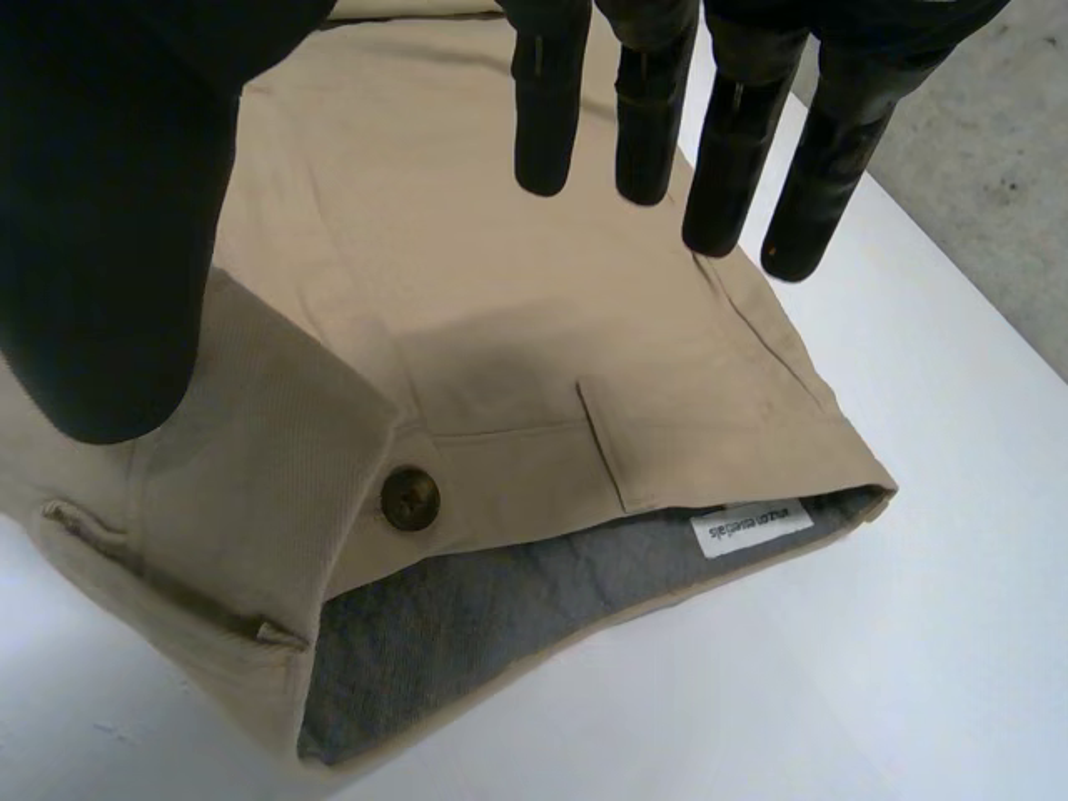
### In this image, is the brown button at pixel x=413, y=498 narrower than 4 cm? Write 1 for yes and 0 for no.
1

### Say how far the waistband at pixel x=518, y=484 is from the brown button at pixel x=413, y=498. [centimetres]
roughly 4.3 cm

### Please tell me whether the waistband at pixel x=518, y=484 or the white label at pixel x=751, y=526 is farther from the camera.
the white label

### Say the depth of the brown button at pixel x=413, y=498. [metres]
roughly 0.195 m

